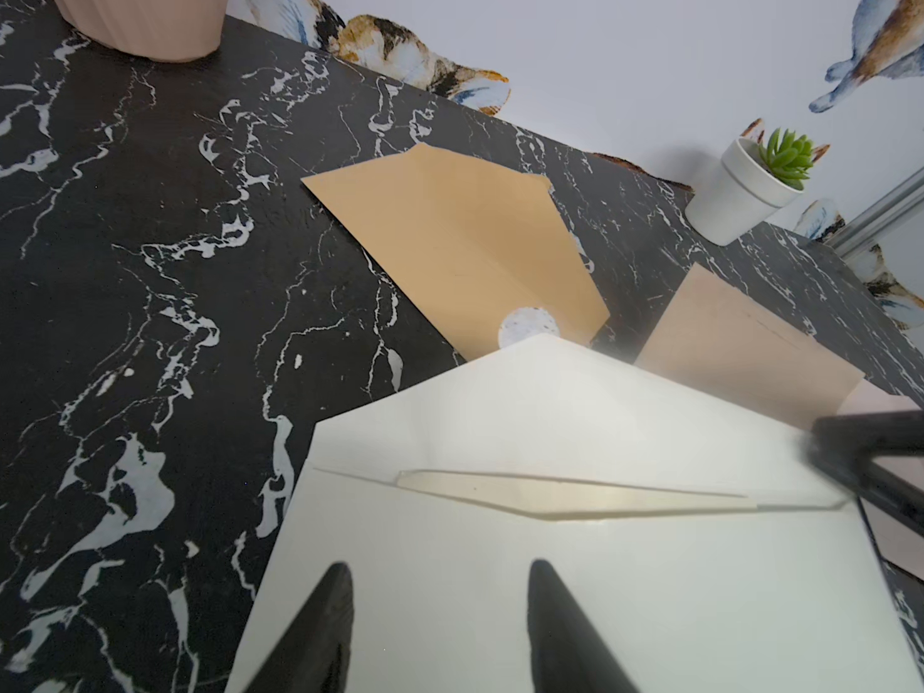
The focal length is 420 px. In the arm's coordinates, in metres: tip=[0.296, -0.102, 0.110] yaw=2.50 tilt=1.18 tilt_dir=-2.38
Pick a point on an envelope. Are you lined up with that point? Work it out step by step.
Envelope: pixel (453, 220)
Where the gripper would land if lowered vertically: (348, 637)
Gap right in the image ≈ 0.046 m
Gap up in the image ≈ 0.265 m
Image right, in the arm's axes = (cos(yaw), sin(yaw)) = (cos(2.50), sin(2.50)) = (-0.801, 0.598)
Image up, in the arm's axes = (-sin(yaw), cos(yaw)) = (-0.598, -0.801)
Move = gap right × image right + gap up × image up = 0.046 × (-0.801, 0.598) + 0.265 × (-0.598, -0.801) = (-0.195, -0.185) m
Target = tip + move = (0.296, -0.102) + (-0.195, -0.185) = (0.101, -0.287) m
Length of the move = √((-0.195)² + (-0.185)²) = 0.269 m
Lined up (within 0.02 m)? 0.269 ≥ 0.02, so no
